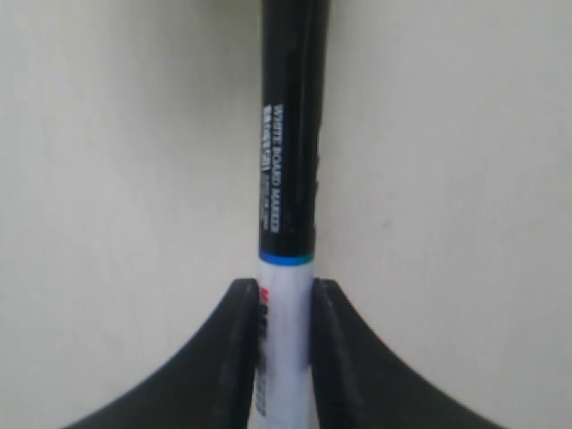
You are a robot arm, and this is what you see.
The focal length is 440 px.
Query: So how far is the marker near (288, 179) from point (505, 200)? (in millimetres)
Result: approx. 66 millimetres
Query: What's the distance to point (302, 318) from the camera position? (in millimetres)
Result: approx. 106 millimetres
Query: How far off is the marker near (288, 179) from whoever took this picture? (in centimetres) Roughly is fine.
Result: approx. 10 centimetres
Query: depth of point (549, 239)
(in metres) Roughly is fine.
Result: approx. 0.12 metres
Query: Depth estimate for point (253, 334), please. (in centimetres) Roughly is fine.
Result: approx. 10 centimetres
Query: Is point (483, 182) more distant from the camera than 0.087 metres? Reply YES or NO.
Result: YES
